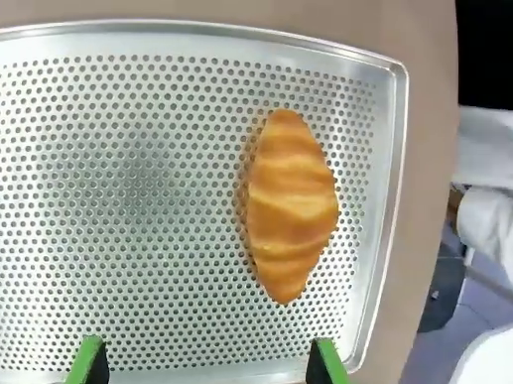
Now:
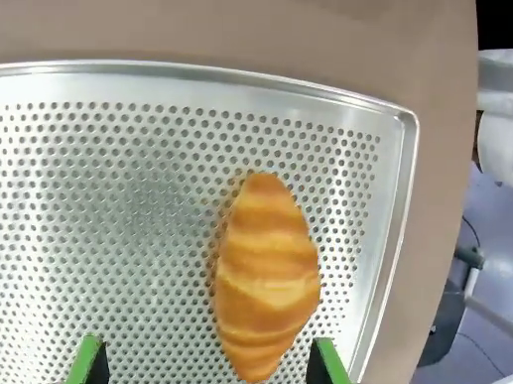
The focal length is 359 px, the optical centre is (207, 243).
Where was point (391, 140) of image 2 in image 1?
[385, 89]
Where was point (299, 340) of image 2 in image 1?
[319, 267]
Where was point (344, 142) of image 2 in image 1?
[346, 88]
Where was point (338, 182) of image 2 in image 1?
[344, 122]
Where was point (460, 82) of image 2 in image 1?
[442, 41]
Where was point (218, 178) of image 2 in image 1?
[244, 118]
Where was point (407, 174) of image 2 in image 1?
[401, 115]
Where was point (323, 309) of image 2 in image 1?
[339, 237]
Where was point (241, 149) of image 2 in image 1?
[262, 94]
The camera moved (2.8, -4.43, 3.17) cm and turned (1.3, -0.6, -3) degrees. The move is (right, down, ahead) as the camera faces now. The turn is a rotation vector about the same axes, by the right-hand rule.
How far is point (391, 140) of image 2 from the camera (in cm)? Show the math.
Match in image 1: (385, 89)
Lens distortion: too large to triangulate
Depth ~ 23.6 cm
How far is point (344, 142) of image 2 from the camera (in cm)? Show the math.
Match in image 1: (346, 88)
Lens distortion: too large to triangulate
Depth ~ 23.3 cm
